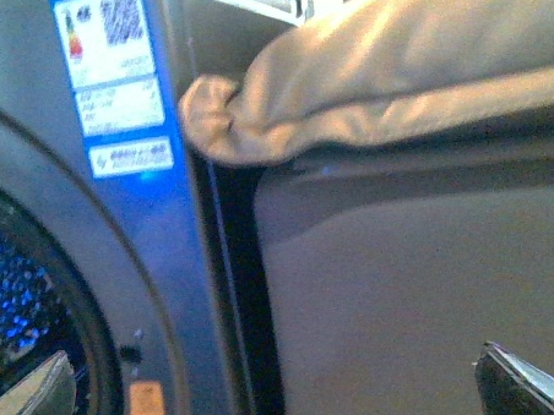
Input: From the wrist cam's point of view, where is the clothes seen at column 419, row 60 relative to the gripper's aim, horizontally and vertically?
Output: 9.7 cm right / 2.7 cm up
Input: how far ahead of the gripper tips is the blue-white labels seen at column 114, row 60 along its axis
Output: 24.3 cm
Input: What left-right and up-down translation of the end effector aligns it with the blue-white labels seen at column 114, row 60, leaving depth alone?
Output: 7.6 cm left / 2.0 cm up
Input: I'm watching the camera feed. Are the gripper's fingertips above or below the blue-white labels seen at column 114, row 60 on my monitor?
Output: below
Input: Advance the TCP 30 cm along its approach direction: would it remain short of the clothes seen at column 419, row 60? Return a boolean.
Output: false
